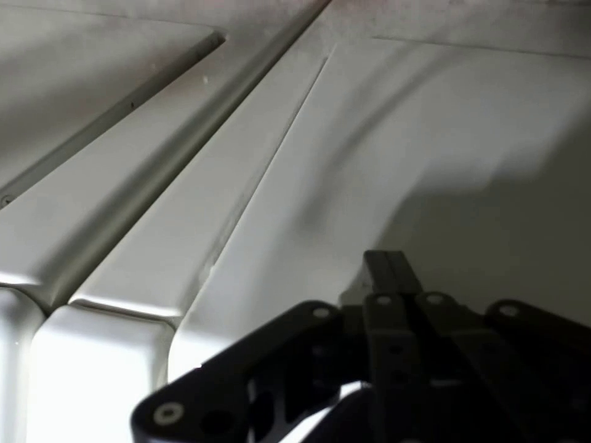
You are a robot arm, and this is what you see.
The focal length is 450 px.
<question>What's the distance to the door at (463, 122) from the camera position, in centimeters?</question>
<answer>35.4</answer>
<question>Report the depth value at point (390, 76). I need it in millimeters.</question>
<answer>430</answer>
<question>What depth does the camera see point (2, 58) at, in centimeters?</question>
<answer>41.7</answer>
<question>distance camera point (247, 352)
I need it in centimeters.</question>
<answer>10.3</answer>
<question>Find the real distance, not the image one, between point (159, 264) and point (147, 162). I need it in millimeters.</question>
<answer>90</answer>
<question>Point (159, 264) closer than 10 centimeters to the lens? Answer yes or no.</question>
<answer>no</answer>
